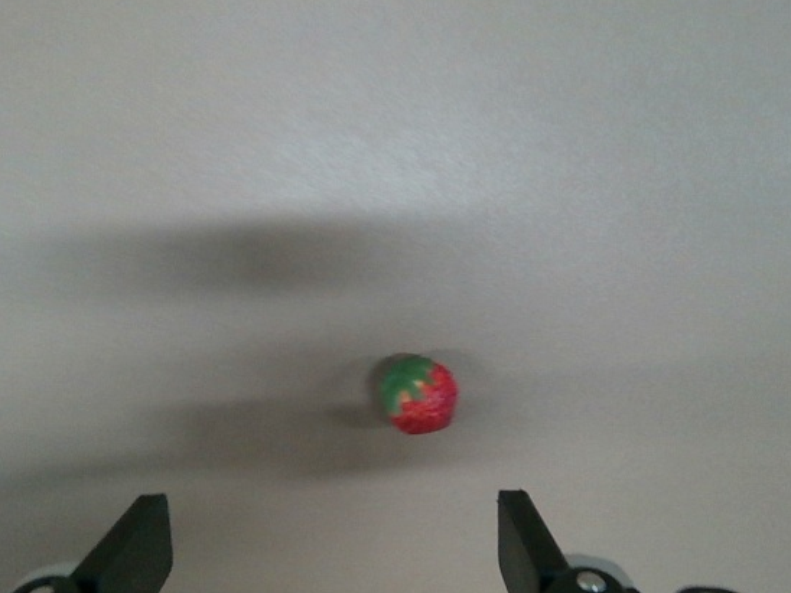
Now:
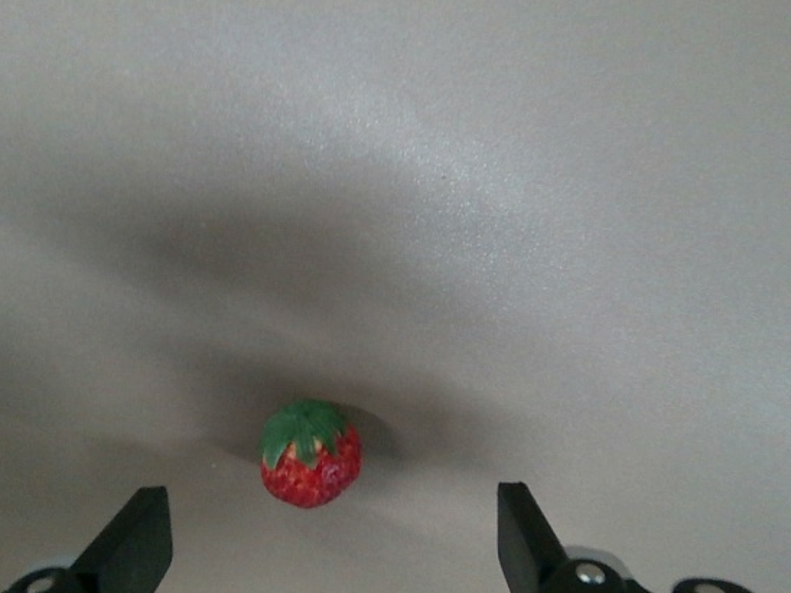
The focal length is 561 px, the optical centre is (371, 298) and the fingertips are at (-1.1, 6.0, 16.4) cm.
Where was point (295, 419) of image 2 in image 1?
[393, 376]
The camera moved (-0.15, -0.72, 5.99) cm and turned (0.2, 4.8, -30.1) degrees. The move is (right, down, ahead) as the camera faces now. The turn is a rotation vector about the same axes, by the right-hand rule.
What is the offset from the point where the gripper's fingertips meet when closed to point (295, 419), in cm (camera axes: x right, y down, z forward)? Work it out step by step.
Same point in image 1: (393, 376)
Lens distortion: small
Without the rotation = (393, 376) rotated by (-0.2, -4.8, 30.1) degrees = (305, 367)
Shift in y = 367 - 419 = -52 px
Pixels from centre = 367 - 298 = 69 px
Depth = (focal length · move down - pixels from centre · move ahead) / shift = (561 · (-0.72) - 69 · 5.99) / (-52) = (-403.92 - 413.31) / (-52) = -817.23 / (-52) = 15.7 cm
Right of the camera = (x - centre x) · depth / focal length = (295 - 371) · 15.7 / 561 = -2.1 cm
Down from the camera = (y - centre y) · depth / focal length = (419 - 298) · 15.7 / 561 = 3.4 cm
From the fingertips = (right, down, depth) - fingertips = (-2.1, 3.4, 15.7) - (-1.1, 6.0, 16.4) = (-1.0, -2.6, -0.7) cm
Between the fingers? no
